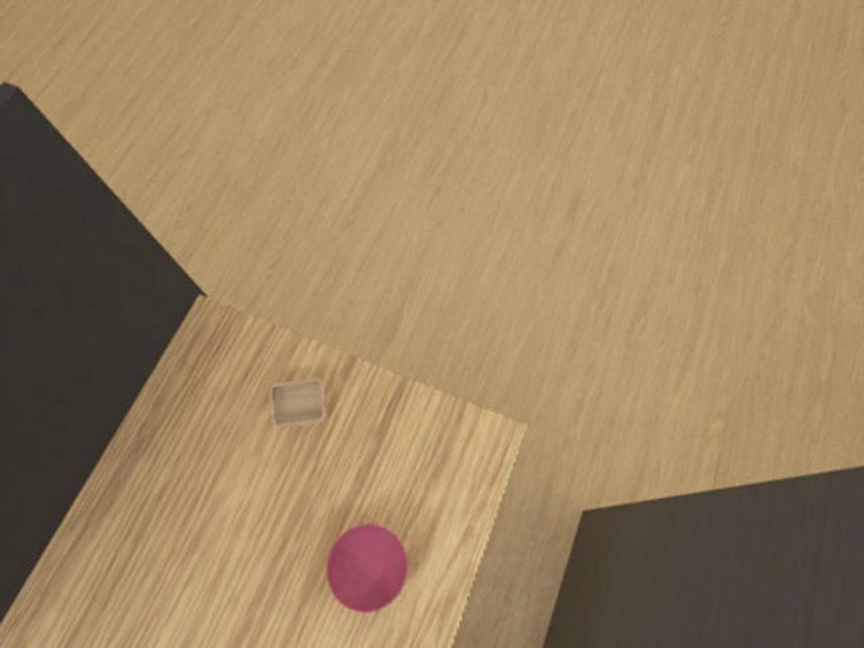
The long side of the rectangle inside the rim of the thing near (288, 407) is 87 mm.
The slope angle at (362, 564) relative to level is 0 deg.
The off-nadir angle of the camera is 21 deg.
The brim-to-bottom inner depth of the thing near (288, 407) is 15 mm.
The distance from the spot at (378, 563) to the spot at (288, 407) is 321 mm.
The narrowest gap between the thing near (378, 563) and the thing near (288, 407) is 197 mm.
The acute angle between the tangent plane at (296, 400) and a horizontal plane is 0 deg.
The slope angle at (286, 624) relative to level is 0 deg.
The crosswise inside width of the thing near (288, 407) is 73 mm.
